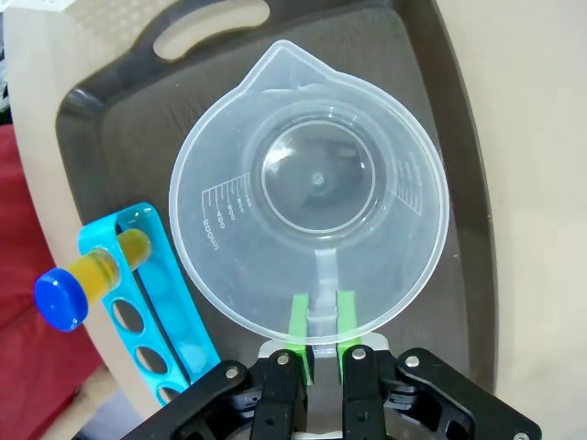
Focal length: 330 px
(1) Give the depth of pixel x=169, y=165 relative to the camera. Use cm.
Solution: Pixel x=169, y=165 sits about 23.2cm away.
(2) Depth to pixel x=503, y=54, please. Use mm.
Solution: Depth: 185mm.
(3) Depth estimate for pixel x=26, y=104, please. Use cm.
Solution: It's roughly 23.5cm from the lens.
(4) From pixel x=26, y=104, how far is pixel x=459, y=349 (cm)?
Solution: It comes to 46.3cm.
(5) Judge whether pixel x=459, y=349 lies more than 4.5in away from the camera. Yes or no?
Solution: yes
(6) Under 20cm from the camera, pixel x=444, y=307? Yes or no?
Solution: no
